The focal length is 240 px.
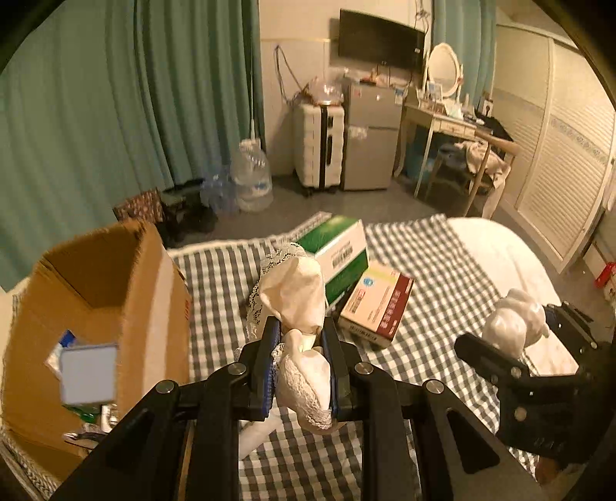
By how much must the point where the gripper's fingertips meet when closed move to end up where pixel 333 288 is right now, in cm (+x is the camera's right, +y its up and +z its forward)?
(4.0, 0.2, 14.5)

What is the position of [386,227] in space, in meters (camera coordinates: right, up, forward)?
(0.154, 0.059, 0.396)

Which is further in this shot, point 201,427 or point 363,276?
point 363,276

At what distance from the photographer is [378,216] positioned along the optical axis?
1454 millimetres

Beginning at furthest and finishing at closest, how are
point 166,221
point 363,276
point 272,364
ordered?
point 166,221, point 363,276, point 272,364

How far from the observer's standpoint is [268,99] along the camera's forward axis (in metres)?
1.43

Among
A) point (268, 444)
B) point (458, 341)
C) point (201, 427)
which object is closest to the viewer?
point (201, 427)

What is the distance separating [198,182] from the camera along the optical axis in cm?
181.4

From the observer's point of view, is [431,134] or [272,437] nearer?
[272,437]

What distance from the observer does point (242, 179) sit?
1320 mm

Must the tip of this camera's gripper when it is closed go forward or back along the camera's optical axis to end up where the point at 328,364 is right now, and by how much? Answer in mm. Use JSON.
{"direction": "back", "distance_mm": 48}

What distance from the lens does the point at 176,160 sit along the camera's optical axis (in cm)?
162.3

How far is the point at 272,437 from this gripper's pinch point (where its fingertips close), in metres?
0.17

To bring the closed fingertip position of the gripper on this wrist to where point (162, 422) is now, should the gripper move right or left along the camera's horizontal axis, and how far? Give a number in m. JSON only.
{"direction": "left", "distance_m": 0.038}

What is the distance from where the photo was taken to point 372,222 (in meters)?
1.42

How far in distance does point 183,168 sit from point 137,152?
0.47m

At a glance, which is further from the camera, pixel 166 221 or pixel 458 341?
pixel 166 221

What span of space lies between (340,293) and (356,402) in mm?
224

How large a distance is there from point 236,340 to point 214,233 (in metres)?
1.17

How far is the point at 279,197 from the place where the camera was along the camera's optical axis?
160.0 centimetres

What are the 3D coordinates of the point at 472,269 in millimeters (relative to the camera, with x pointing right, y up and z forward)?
(307, -16, 340)

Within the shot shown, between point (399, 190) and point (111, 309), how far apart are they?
1.88 meters

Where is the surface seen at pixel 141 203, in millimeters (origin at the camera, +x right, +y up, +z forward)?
(-1039, 376, 1273)

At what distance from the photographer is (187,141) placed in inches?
61.15

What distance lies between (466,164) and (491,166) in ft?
0.58

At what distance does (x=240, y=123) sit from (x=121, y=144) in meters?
0.90

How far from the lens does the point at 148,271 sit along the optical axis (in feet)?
0.59
